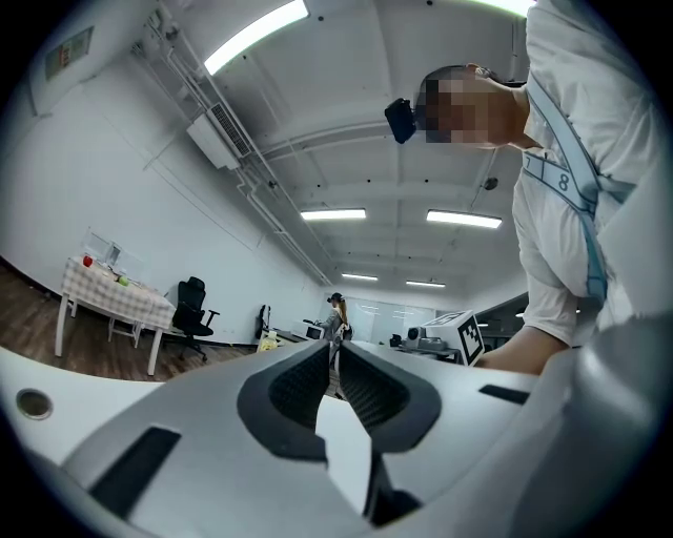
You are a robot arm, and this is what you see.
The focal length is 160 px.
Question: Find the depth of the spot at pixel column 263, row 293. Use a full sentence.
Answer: Seen from the camera, the spot at pixel column 263, row 293 lies at a depth of 145 inches.

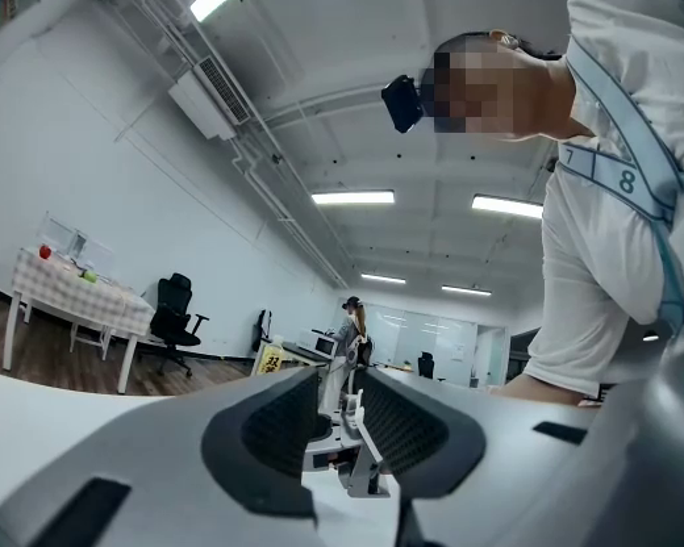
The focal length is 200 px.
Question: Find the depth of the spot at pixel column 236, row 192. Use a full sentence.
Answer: Seen from the camera, the spot at pixel column 236, row 192 lies at a depth of 115 inches.

